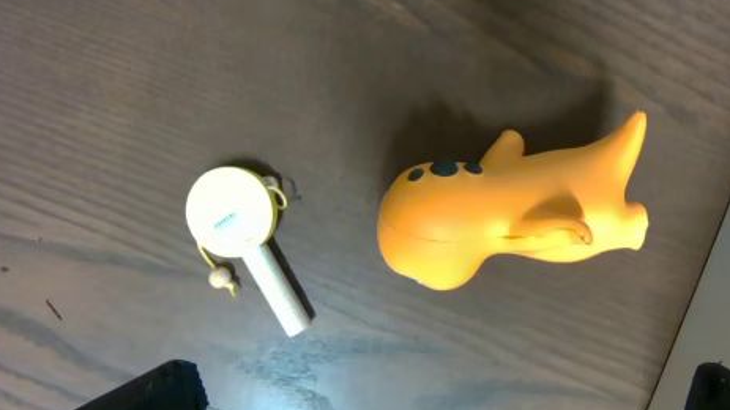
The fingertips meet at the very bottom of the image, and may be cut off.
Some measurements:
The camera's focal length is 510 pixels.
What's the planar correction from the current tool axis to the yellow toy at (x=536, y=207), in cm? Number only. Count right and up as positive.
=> (4.8, -3.6)
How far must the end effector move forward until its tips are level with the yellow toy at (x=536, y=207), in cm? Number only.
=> 15.2
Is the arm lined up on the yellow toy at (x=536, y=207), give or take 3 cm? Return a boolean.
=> False
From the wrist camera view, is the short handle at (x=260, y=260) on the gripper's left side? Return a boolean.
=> True
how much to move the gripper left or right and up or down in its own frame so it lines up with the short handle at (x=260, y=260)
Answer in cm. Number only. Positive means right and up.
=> (-9.8, -7.9)
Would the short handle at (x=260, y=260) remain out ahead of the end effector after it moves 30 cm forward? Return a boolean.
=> False
